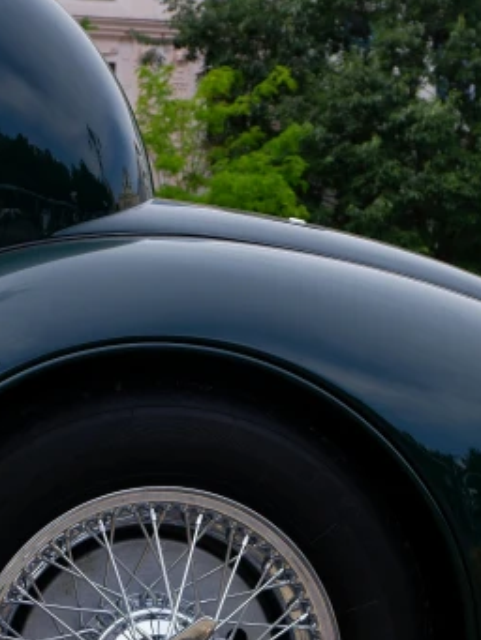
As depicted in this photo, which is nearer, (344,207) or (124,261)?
(124,261)

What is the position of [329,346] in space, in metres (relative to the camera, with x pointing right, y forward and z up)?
(0.15, 2.53, -0.04)

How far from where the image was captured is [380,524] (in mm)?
2497

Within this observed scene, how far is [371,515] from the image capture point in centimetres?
249

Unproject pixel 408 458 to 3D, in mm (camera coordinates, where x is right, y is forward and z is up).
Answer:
(275, 2487, -227)

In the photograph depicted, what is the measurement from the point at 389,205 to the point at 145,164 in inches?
1029

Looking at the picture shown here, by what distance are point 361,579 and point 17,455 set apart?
589mm

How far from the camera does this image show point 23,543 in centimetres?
237

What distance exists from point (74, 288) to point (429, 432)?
0.63 meters

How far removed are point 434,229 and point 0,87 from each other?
2774 cm

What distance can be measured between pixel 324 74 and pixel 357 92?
5.23 ft

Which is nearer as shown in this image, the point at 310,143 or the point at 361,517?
the point at 361,517

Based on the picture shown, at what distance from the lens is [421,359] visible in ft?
8.45

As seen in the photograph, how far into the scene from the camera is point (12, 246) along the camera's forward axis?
101 inches

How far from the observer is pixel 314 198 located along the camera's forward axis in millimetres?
30770

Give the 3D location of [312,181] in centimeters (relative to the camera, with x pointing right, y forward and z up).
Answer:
(144, 3065, 276)

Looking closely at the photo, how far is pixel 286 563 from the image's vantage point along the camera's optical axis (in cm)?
247

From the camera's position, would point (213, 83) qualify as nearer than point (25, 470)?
No

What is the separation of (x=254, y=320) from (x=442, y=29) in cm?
2934

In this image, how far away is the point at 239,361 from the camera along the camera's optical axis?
2478 mm

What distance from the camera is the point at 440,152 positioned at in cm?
2949
